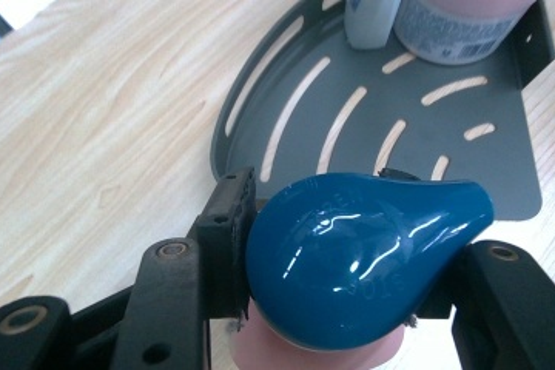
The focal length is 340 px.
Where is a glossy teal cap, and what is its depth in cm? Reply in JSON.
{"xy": [358, 236], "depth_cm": 7.5}
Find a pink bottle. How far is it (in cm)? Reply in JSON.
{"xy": [450, 31], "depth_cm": 23.1}
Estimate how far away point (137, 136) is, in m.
0.262
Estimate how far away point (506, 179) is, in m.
0.233
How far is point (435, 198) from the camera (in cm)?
8.0
